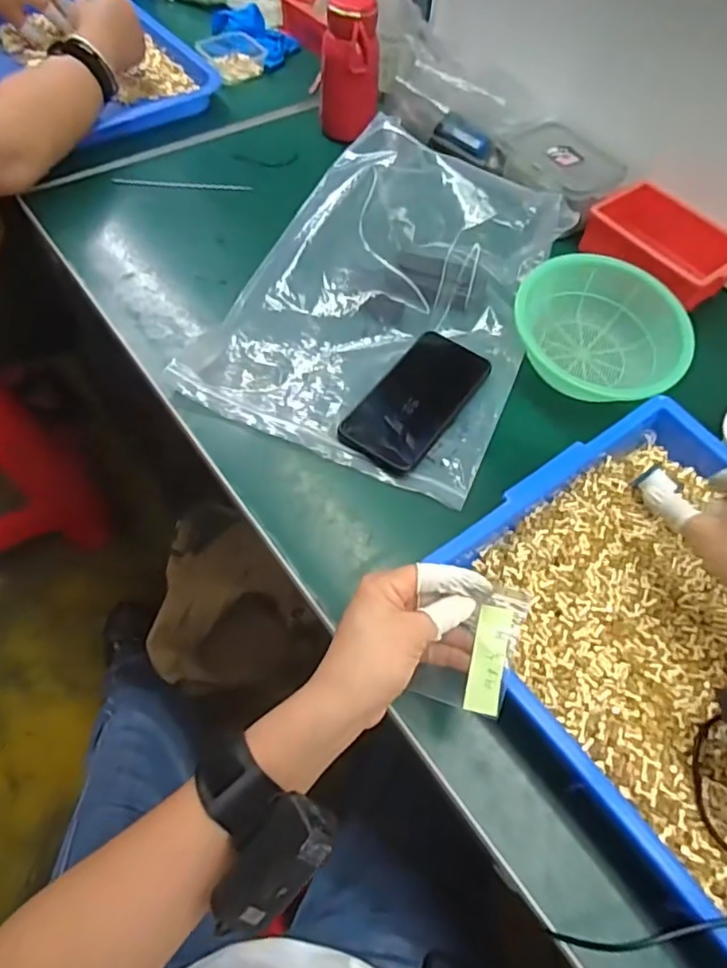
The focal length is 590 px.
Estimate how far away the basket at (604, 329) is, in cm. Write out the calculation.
Edge pixels: (516, 327), (693, 329)
Actual size ≈ 17.0 cm
Size in pixels = sqrt((693 - 516)^2 + (329 - 327)^2) = 177 px
Depth = focal length * actual size / size in pixels = 590 * 17.0 / 177 = 56.7 cm
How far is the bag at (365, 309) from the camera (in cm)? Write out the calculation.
Edge pixels: (391, 118), (260, 432)
Actual size ≈ 31.9 cm
Size in pixels = sqrt((391 - 260)^2 + (432 - 118)^2) = 340 px
Depth = focal length * actual size / size in pixels = 590 * 31.9 / 340 = 55.4 cm
